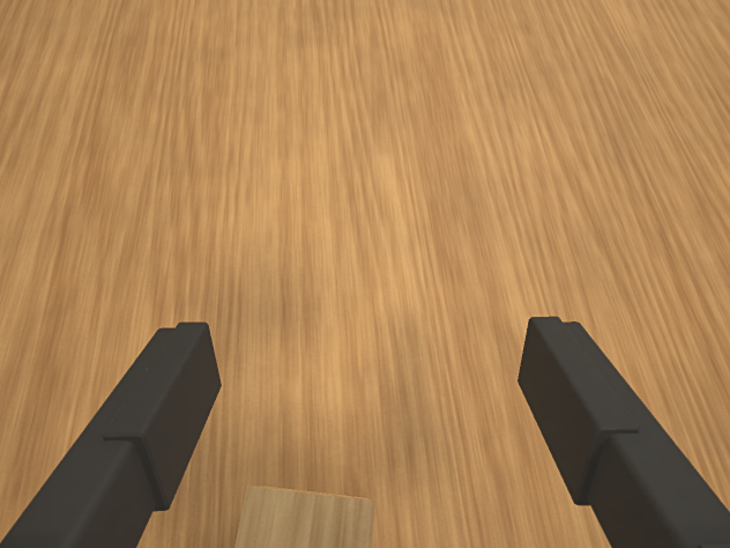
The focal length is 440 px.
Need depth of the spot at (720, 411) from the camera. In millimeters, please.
221
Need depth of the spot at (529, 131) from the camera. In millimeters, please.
297
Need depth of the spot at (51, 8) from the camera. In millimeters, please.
321
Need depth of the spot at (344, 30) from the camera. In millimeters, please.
330
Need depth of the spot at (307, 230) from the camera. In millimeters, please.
252
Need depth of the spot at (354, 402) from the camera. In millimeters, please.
212
